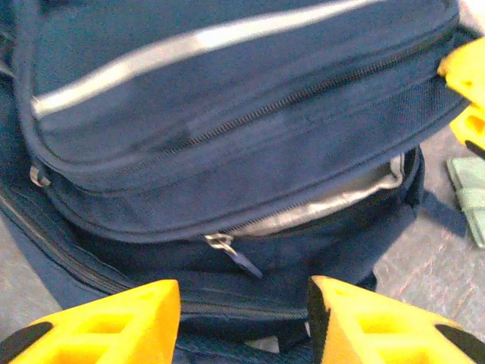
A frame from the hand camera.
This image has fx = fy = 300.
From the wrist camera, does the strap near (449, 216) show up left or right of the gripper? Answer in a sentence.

To center on the strap near (449, 216), the arm must translate right.

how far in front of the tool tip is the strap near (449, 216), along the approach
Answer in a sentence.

Ignoring sideways offset, the strap near (449, 216) is ahead of the fingertips along the gripper's pointing direction by 21.2cm.

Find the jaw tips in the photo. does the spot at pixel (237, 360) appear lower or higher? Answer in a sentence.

In the photo, the spot at pixel (237, 360) appears lower than the jaw tips.

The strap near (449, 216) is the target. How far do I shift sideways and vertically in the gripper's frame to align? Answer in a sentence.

Aligning the claw with the strap near (449, 216) in the gripper's own frame takes 22.8cm to the right and 10.4cm down.

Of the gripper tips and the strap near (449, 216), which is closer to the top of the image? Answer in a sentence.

The strap near (449, 216) is closer to the top edge than the gripper tips.

